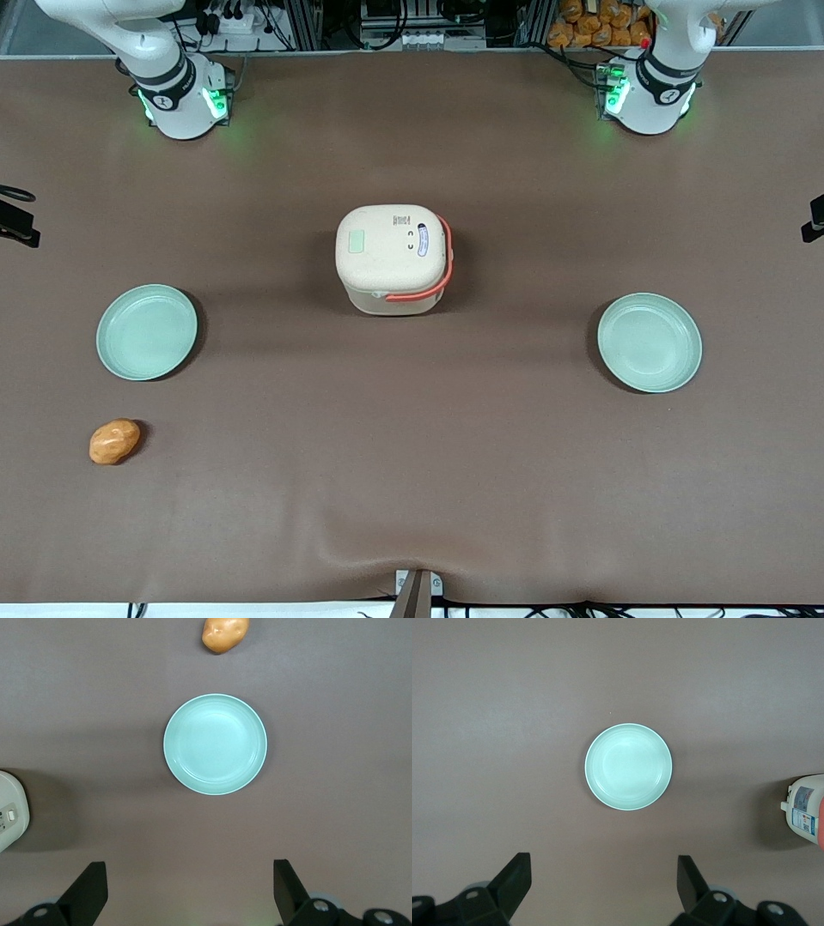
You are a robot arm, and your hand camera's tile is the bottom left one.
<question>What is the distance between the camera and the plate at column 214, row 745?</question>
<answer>About 22.0 inches.</answer>
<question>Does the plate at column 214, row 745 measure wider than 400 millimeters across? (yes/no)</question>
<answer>No.</answer>
